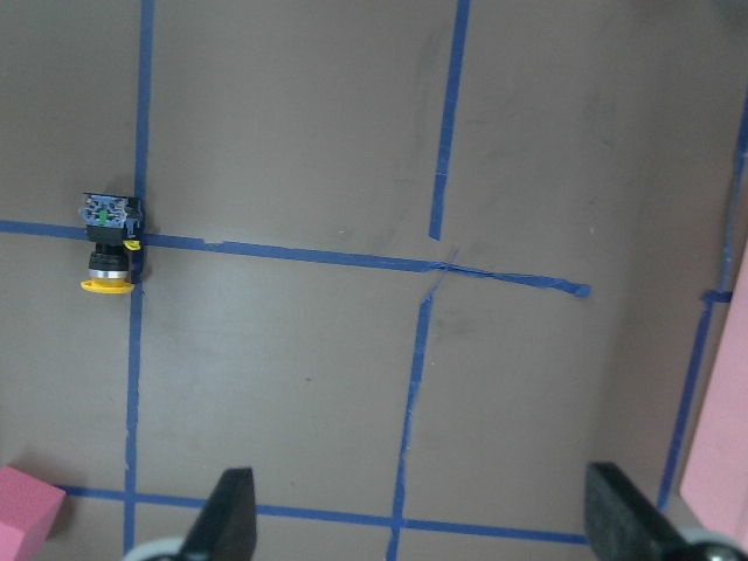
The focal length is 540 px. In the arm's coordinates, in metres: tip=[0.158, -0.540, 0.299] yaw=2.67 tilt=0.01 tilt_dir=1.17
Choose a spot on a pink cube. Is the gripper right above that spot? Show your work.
Pink cube: at (29, 501)
Spot straight below the gripper: (393, 311)
Error right in the image: about -0.311 m
Error up in the image: about -0.154 m
Image right, in the arm's axes = (cos(yaw), sin(yaw)) = (cos(2.67), sin(2.67)) = (-0.891, 0.454)
Image up, in the arm's axes = (-sin(yaw), cos(yaw)) = (-0.454, -0.891)
Move = error right * image right + error up * image up = -0.311 * (-0.891, 0.454) + (-0.154) * (-0.454, -0.891) = (0.347, -0.004) m
Target = tip + move = (0.158, -0.540) + (0.347, -0.004) = (0.505, -0.544) m
Distance to move = sqrt(0.347^2 + (-0.004)^2) = 0.347 m
Lined up (within 0.02 m)? 0.347 >= 0.02, so no
